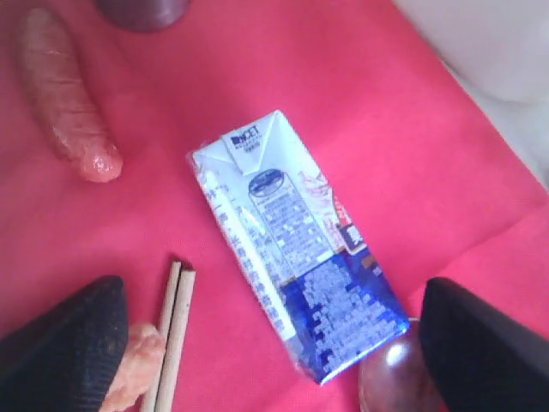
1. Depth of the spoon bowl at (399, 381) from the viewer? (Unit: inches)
approx. 7.6 in
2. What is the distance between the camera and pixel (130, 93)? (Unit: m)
approx. 0.225 m
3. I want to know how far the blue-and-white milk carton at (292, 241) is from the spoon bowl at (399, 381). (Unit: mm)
approx. 87 mm
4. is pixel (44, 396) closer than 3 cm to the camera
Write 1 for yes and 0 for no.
0
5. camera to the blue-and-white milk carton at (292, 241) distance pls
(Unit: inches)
approx. 6.5 in
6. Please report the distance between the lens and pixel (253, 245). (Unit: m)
approx. 0.164 m
